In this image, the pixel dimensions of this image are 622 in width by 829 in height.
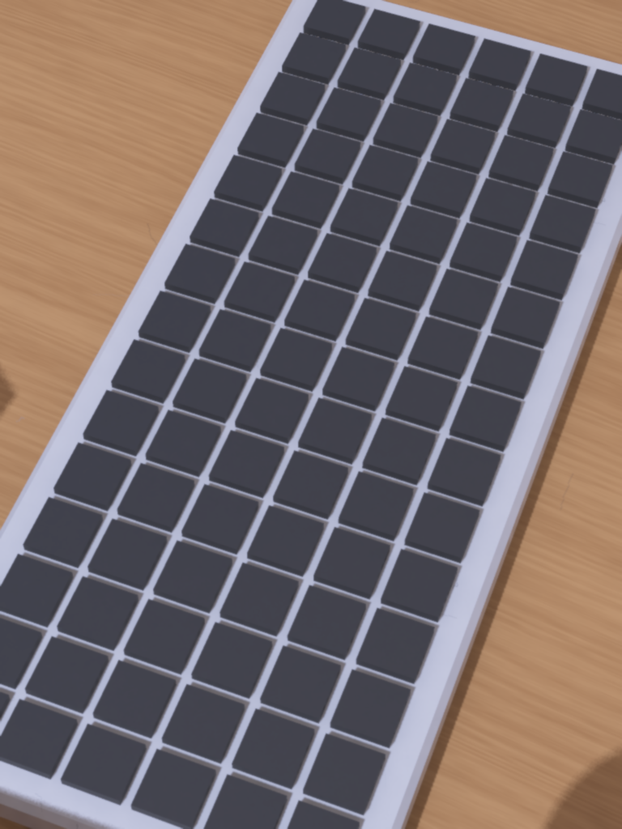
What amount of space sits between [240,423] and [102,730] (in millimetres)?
99

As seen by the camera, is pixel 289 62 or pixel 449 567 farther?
pixel 289 62

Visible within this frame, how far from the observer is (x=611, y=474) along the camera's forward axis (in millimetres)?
523

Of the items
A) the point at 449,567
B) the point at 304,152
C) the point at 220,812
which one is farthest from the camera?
the point at 304,152

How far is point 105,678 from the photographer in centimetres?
47.2

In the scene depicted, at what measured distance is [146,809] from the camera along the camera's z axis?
1.473ft

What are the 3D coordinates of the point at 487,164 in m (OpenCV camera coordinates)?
(0.055, -0.078, 0.570)

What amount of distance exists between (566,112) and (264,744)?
0.233 metres

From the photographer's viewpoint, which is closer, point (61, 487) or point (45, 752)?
point (45, 752)

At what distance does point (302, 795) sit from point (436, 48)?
0.259m

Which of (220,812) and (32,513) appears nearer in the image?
(220,812)

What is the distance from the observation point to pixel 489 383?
20.49 inches

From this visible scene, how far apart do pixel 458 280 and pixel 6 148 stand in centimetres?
15.8

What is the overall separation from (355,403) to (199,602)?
77 millimetres

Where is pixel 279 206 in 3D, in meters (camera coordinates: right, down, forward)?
(-0.010, -0.063, 0.557)

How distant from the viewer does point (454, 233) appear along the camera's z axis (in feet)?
1.820

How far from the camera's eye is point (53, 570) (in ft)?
1.595

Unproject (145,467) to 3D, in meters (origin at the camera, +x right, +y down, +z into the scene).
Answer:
(-0.046, 0.015, 0.504)

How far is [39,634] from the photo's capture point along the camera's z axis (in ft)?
1.561

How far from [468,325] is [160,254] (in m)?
0.095

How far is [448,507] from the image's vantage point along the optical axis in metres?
0.497

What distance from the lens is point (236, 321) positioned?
53.2 cm

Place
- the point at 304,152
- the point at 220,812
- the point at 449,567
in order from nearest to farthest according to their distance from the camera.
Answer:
the point at 220,812
the point at 449,567
the point at 304,152
